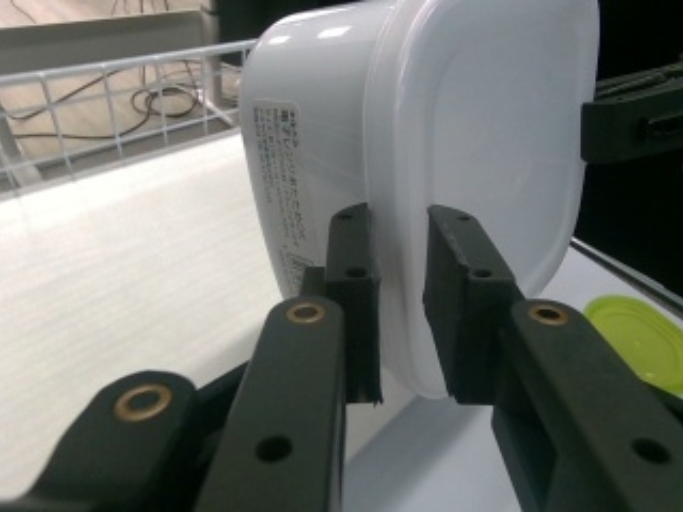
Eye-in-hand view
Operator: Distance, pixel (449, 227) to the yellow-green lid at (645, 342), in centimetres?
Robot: about 40.9 centimetres
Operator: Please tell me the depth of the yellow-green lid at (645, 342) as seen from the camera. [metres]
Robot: about 0.406 metres
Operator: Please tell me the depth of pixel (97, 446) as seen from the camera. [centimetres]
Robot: about 5.3 centimetres
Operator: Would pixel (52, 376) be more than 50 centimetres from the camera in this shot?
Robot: nope
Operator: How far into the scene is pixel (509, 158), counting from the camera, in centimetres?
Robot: about 17.8 centimetres
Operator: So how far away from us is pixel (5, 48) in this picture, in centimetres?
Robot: about 133.4 centimetres
